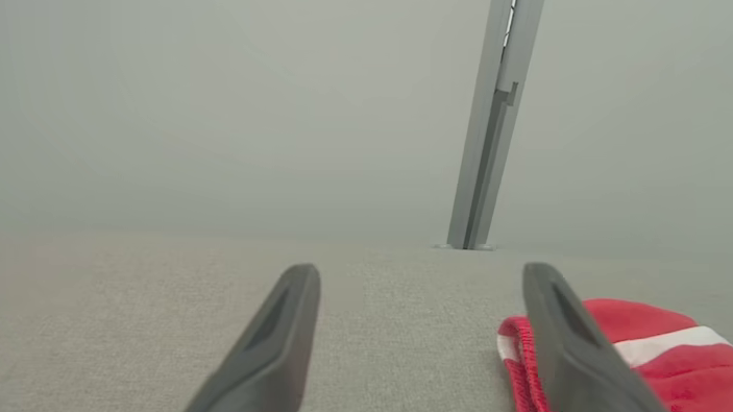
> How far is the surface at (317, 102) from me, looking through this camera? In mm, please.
672 mm.
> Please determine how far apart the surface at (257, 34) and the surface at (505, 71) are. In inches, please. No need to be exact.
12 in.
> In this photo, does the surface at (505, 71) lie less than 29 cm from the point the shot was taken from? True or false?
False.
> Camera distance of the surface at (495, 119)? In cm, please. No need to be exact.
69 cm.
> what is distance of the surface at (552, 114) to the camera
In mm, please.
688 mm.
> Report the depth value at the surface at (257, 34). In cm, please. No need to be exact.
63 cm.
